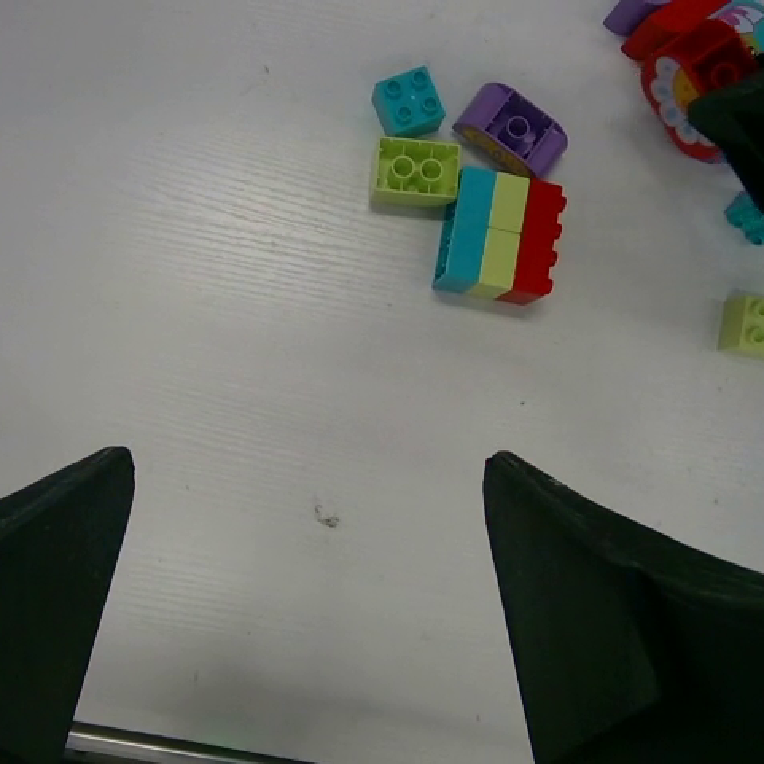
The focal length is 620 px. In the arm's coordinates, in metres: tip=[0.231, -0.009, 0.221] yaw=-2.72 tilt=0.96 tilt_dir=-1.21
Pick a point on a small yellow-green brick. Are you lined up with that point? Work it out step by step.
Small yellow-green brick: at (763, 327)
Where the gripper would land if it went straight down: (287, 448)
Error right in the picture ≈ 0.275 m
Error up in the picture ≈ 0.071 m
Picture right, in the arm's axes = (cos(yaw), sin(yaw)) = (cos(-2.72), sin(-2.72)) = (-0.912, -0.409)
Picture up, in the arm's axes = (-sin(yaw), cos(yaw)) = (0.409, -0.912)
Move = error right × picture right + error up × picture up = 0.275 × (-0.912, -0.409) + 0.071 × (0.409, -0.912) = (-0.222, -0.177) m
New position = tip + move = (0.231, -0.009) + (-0.222, -0.177) = (0.009, -0.186) m
Distance to move = √((-0.222)² + (-0.177)²) = 0.284 m
Lined up (within 0.02 m)? 0.284 ≥ 0.02, so no
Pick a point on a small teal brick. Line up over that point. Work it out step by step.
Small teal brick: at (408, 107)
Where the gripper would land if it went straight down: (287, 448)
Error right in the picture ≈ 0.065 m
Error up in the picture ≈ 0.192 m
Picture right, in the arm's axes = (cos(yaw), sin(yaw)) = (cos(-2.72), sin(-2.72)) = (-0.912, -0.409)
Picture up, in the arm's axes = (-sin(yaw), cos(yaw)) = (0.409, -0.912)
Move = error right × picture right + error up × picture up = 0.065 × (-0.912, -0.409) + 0.192 × (0.409, -0.912) = (0.019, -0.202) m
New position = tip + move = (0.231, -0.009) + (0.019, -0.202) = (0.250, -0.211) m
Distance to move = √(0.019² + (-0.202)²) = 0.203 m
Lined up before the move (within 0.02 m)? 0.203 ≥ 0.02, so no
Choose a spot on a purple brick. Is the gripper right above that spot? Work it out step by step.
Purple brick: at (521, 139)
Where the gripper would land if it went straight down: (287, 448)
Error right in the picture ≈ 0.130 m
Error up in the picture ≈ 0.175 m
Picture right, in the arm's axes = (cos(yaw), sin(yaw)) = (cos(-2.72), sin(-2.72)) = (-0.912, -0.409)
Picture up, in the arm's axes = (-sin(yaw), cos(yaw)) = (0.409, -0.912)
Move = error right × picture right + error up × picture up = 0.130 × (-0.912, -0.409) + 0.175 × (0.409, -0.912) = (-0.047, -0.213) m
New position = tip + move = (0.231, -0.009) + (-0.047, -0.213) = (0.184, -0.222) m
Distance to move = √((-0.047)² + (-0.213)²) = 0.218 m
Lined up (within 0.02 m)? 0.218 ≥ 0.02, so no
